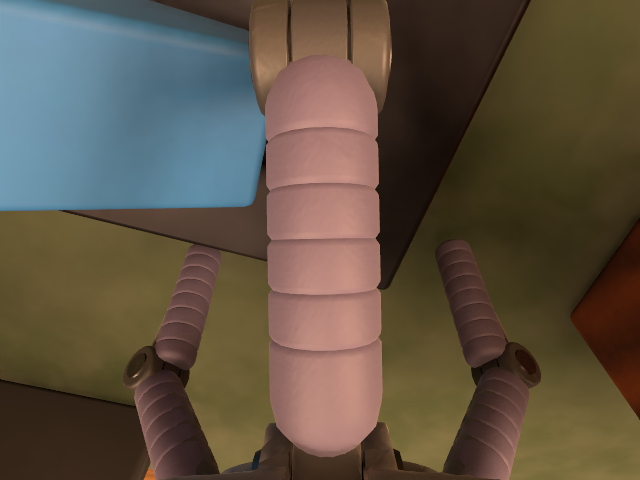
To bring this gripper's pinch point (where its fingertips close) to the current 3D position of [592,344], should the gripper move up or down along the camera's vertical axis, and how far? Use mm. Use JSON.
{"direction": "down", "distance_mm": 63}

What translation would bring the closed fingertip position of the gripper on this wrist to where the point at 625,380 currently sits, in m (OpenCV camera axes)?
(0.120, 0.072, 0.017)

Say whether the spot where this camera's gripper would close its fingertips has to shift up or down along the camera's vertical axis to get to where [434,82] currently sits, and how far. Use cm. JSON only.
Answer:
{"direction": "up", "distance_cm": 2.4}

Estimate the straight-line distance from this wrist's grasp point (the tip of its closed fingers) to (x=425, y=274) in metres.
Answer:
0.076

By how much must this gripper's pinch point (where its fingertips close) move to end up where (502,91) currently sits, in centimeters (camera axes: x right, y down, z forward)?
(6.3, -3.7, 0.1)

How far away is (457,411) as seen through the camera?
239mm

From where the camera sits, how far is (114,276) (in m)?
0.191

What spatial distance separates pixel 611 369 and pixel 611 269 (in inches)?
1.67

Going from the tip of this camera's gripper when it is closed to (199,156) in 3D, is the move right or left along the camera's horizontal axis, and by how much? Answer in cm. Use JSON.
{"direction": "left", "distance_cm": 3.0}

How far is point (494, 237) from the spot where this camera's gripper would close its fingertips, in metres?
0.085

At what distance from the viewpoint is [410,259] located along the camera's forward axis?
0.176 metres

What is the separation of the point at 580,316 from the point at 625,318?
0.025 metres

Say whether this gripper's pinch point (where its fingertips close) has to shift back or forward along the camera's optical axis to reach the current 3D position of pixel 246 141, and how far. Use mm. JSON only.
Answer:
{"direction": "back", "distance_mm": 44}

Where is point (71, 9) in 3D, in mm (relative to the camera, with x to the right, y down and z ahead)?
(-41, -38, 62)

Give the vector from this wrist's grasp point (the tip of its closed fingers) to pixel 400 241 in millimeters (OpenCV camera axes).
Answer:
(24, 16, -9)

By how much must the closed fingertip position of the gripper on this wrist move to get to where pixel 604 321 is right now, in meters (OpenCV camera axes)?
(0.122, 0.052, 0.032)

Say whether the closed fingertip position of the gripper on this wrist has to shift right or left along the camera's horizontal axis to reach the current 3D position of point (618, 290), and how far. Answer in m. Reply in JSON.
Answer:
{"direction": "right", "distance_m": 0.125}

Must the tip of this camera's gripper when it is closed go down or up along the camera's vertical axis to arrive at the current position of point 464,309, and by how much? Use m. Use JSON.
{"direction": "down", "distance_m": 0.040}

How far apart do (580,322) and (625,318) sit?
0.082 ft

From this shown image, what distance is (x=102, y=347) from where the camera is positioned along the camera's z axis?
0.222 metres
